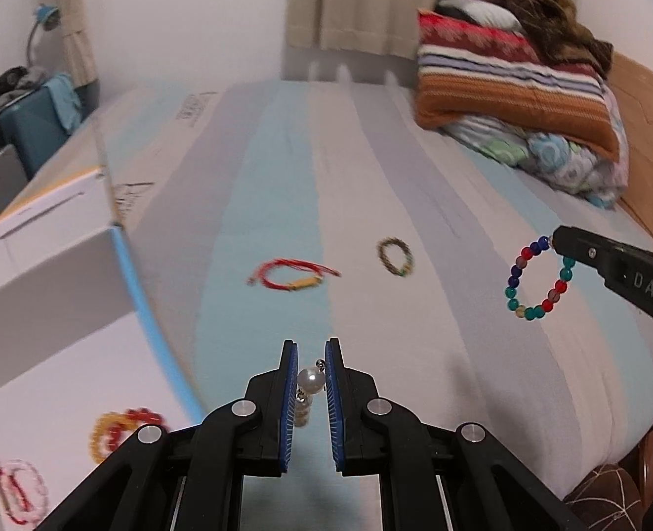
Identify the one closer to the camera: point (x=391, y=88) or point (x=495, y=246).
Point (x=495, y=246)
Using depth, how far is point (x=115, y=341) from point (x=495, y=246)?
572 mm
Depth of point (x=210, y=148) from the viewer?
648 mm
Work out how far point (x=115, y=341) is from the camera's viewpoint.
276 mm
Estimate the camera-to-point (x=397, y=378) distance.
288 mm
